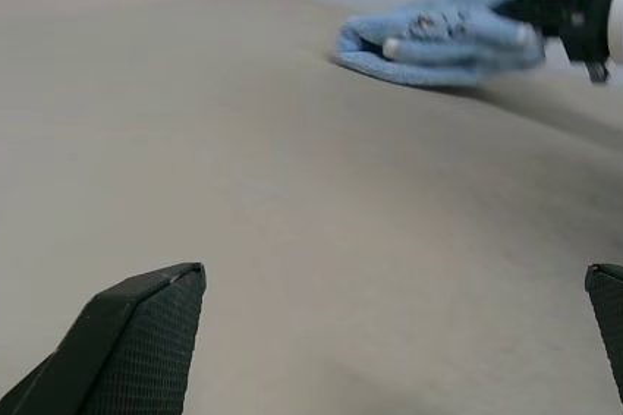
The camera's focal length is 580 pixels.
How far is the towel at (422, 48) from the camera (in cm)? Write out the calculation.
Physical size ≈ 13.3 cm
Opposite edges: (349, 68), (516, 23)
Apparent size = √((516 - 349)² + (68 - 23)²) = 173 px
Distance from the camera = focal length × physical size / apparent size = 580 × 13.3 / 173 = 44.6 cm
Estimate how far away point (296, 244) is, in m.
0.22
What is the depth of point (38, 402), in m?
0.06
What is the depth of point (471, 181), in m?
0.32
